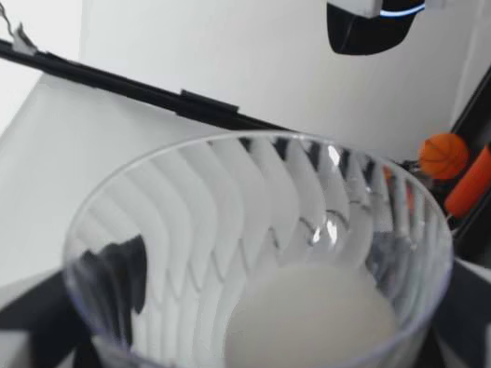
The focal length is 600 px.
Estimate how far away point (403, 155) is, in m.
0.911
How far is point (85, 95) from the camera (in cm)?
80.8
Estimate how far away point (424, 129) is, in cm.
89.8
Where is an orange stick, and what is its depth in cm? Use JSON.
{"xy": [474, 178], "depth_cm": 73.1}
